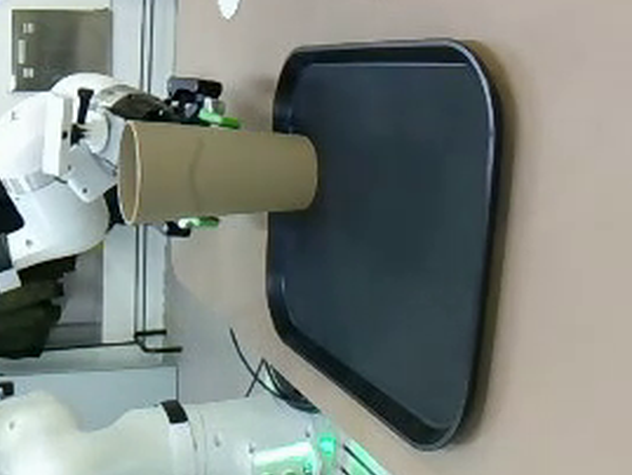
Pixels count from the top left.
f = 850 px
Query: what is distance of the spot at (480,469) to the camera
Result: About 50.7 cm.
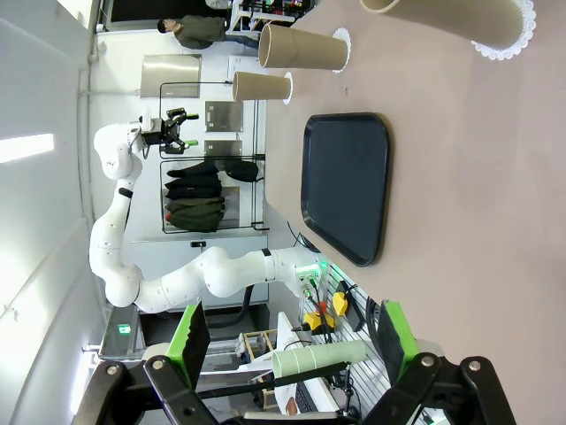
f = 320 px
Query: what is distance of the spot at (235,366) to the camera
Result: About 347.6 cm.
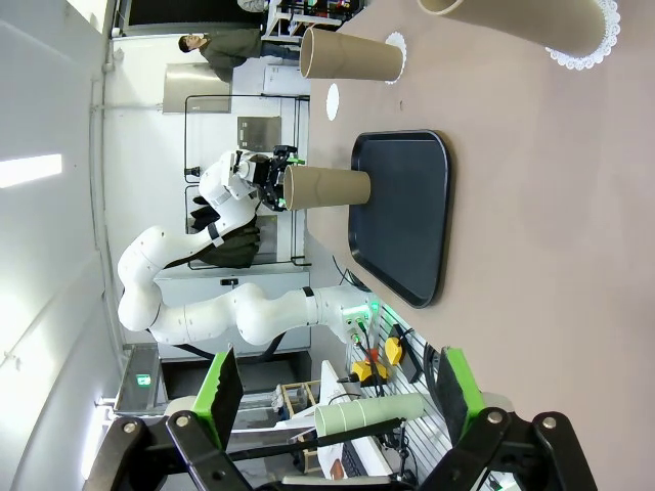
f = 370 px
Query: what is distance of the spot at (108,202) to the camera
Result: About 381.5 cm.
